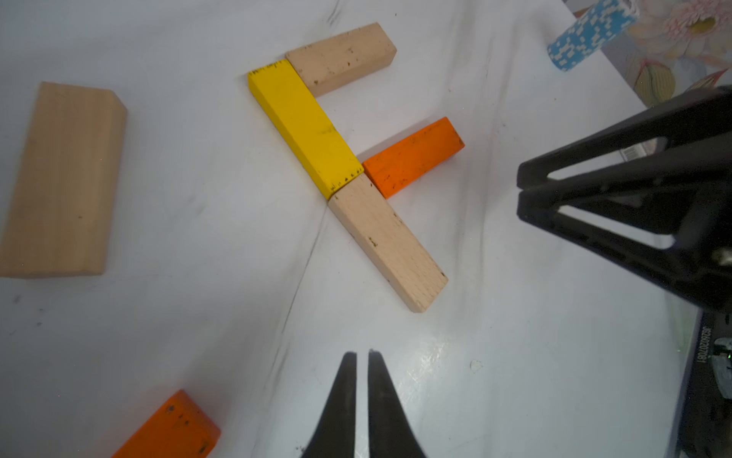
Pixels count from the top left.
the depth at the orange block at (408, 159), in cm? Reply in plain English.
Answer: The orange block at (408, 159) has a depth from the camera of 18.5 cm.
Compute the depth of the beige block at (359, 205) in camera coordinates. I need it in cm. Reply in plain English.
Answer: The beige block at (359, 205) lies at roughly 16.2 cm from the camera.
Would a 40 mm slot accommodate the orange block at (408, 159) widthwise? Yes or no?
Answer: yes
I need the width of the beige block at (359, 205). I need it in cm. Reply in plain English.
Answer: Measured across, the beige block at (359, 205) comes to 3.1 cm.
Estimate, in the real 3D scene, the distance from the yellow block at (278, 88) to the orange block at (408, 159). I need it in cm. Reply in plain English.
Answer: In the real scene, the yellow block at (278, 88) and the orange block at (408, 159) are separated by 9.7 cm, point to point.
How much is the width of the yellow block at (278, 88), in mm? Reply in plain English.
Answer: The breadth of the yellow block at (278, 88) is about 30 mm.
